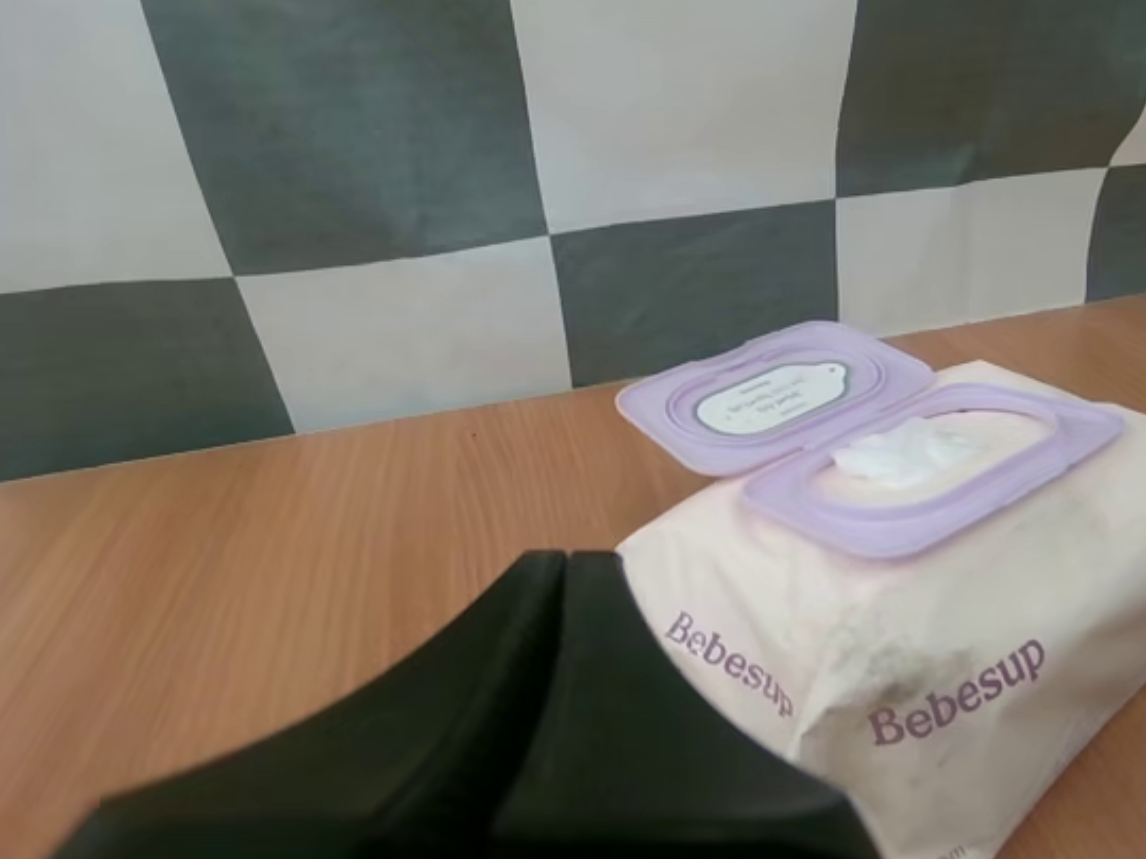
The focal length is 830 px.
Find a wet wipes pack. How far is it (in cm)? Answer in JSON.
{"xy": [930, 573], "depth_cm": 21.7}
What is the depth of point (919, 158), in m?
0.44
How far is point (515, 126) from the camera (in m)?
0.40
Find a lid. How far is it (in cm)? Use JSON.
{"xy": [726, 413], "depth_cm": 29.9}
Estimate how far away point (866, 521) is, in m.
0.23
